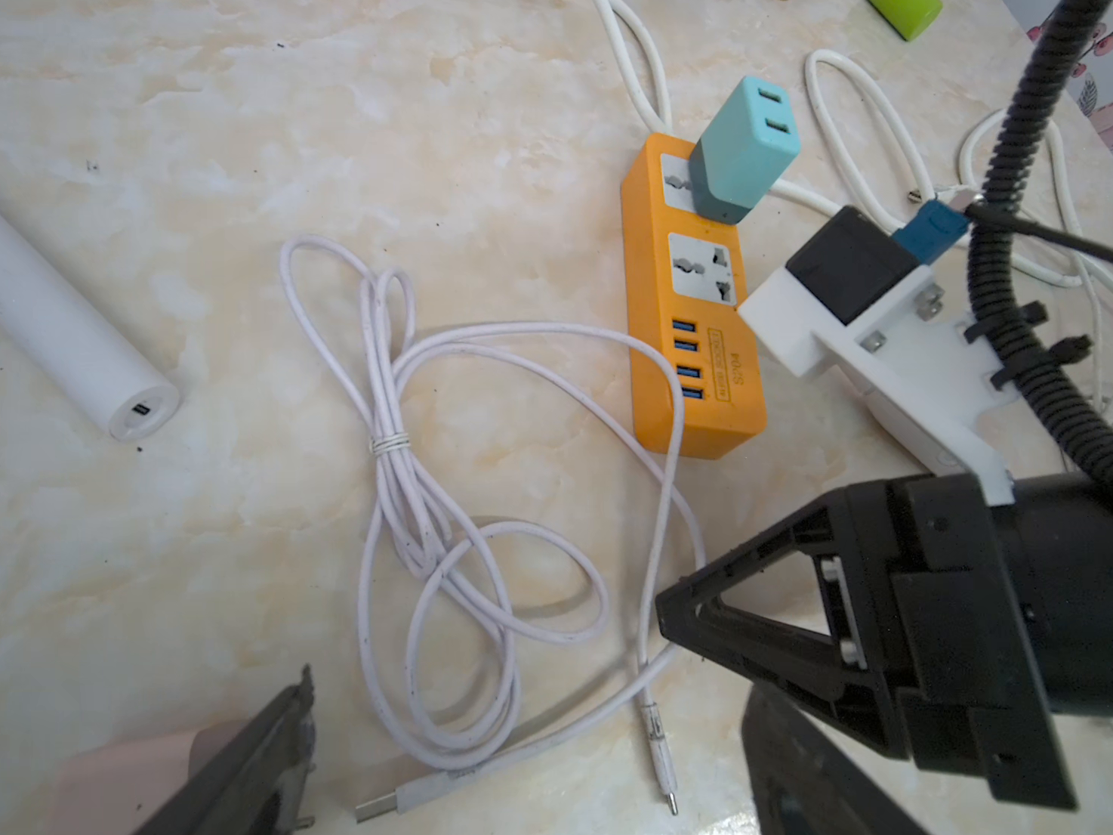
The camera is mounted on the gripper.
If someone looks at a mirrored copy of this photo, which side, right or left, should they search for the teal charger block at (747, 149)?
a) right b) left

b

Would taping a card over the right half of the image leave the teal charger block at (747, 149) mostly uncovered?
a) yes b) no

b

